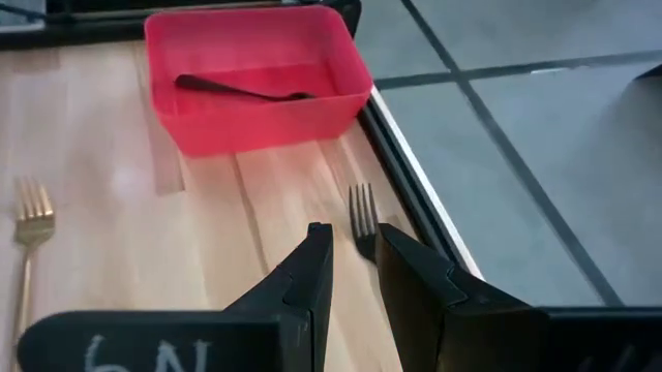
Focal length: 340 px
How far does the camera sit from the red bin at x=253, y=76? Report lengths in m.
0.371 metres
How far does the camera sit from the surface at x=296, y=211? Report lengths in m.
0.299 metres
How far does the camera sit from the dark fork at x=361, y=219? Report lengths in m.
0.303 metres
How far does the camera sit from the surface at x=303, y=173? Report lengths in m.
0.320 metres
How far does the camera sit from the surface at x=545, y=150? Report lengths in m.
1.583 metres
